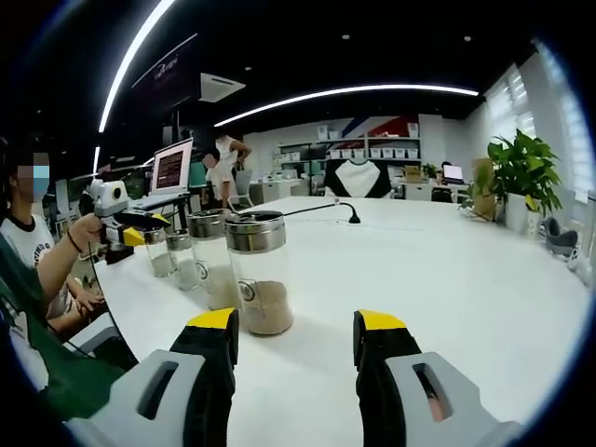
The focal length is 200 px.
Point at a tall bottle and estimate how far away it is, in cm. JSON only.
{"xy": [258, 270], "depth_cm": 15.5}
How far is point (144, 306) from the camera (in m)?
0.206
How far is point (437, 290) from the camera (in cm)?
21.4
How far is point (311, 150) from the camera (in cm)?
389.6
